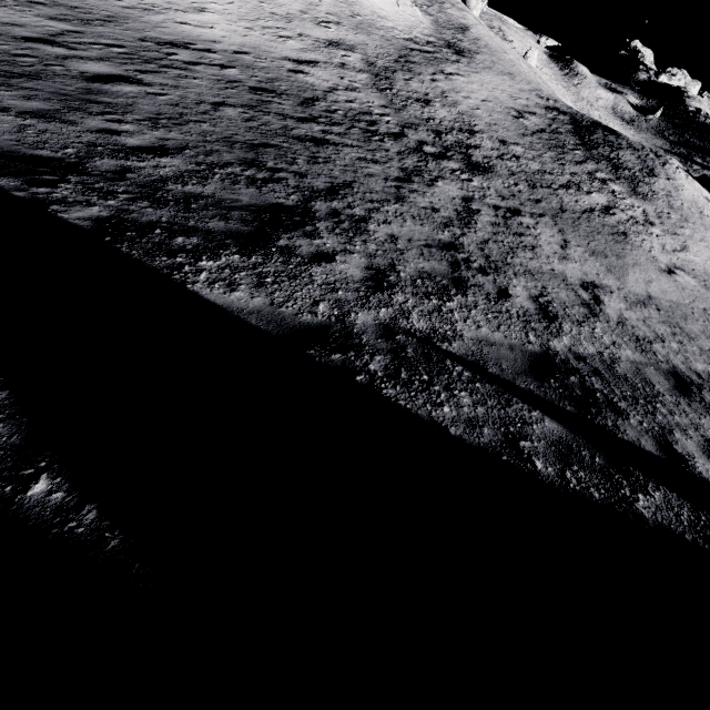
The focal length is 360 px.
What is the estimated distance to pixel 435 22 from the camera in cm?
3956

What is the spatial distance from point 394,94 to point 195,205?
750 inches

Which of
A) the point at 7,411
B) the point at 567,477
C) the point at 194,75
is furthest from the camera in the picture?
the point at 194,75

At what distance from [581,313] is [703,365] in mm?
3618

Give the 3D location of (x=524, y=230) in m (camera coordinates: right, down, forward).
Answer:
(5.81, -4.29, 12.20)

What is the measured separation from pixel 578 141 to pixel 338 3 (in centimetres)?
2095

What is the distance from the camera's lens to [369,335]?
4879 millimetres

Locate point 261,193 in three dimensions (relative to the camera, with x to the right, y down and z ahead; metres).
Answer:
(-2.01, -3.46, 7.62)

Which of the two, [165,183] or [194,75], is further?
[194,75]

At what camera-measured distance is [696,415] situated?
20.6 ft

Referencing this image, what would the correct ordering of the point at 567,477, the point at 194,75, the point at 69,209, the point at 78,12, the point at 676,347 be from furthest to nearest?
the point at 78,12 → the point at 194,75 → the point at 676,347 → the point at 69,209 → the point at 567,477

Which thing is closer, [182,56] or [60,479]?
[60,479]

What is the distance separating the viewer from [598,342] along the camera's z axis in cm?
763

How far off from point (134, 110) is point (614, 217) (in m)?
20.2

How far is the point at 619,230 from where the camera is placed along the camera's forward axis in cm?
1625

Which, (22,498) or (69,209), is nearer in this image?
(22,498)

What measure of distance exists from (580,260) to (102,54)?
56.7 feet

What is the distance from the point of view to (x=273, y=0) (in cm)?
2322

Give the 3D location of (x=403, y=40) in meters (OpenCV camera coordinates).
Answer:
(3.99, -26.02, 29.38)

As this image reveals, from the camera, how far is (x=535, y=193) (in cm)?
1644

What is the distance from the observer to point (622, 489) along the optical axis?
3785mm

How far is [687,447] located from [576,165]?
74.2 ft

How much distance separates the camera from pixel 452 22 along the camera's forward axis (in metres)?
43.3
